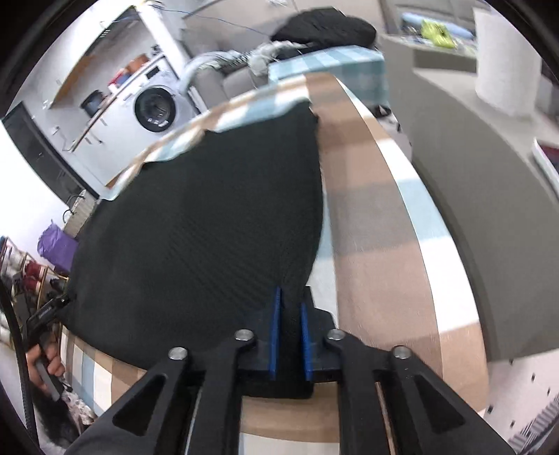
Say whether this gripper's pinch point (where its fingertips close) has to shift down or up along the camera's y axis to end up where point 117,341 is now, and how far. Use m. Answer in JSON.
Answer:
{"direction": "down", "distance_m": 0.072}

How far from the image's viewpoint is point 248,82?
1.293 m

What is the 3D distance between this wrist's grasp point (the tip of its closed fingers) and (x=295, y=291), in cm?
1.1

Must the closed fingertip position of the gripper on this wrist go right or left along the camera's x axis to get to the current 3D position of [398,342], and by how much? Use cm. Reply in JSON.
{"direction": "right", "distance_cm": 6.7}

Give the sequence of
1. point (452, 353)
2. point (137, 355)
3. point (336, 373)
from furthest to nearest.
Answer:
point (137, 355) > point (452, 353) > point (336, 373)

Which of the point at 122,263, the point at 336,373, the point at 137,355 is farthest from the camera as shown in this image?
the point at 122,263

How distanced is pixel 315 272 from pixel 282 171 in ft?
0.364

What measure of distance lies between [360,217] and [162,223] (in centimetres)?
22.6

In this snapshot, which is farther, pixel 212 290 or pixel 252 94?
pixel 252 94

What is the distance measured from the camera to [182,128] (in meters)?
0.497

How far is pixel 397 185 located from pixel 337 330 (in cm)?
14.3

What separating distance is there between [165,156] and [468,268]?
2.039 feet

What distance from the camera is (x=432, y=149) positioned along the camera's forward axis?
0.242 meters

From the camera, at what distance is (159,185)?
0.291 m

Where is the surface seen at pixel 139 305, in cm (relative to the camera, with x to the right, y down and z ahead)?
(-15.3, 6.5, 17.3)

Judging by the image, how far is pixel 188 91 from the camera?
1308 mm

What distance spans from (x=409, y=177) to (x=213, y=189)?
0.208 metres

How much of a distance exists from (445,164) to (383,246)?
19.3cm

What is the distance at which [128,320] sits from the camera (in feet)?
0.551

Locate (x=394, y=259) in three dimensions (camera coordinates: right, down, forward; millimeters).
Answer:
(74, 12, 137)

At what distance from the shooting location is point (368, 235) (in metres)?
0.154

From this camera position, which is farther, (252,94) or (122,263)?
(252,94)

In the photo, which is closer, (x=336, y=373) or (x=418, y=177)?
(x=336, y=373)

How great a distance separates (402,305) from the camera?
119mm

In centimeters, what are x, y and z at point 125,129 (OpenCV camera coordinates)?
(-175.7, -120.8, 156.8)

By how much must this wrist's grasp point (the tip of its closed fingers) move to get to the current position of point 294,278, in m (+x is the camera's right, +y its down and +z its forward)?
(0.003, -0.011, 0.018)

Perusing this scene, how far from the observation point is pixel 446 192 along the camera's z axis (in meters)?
0.235
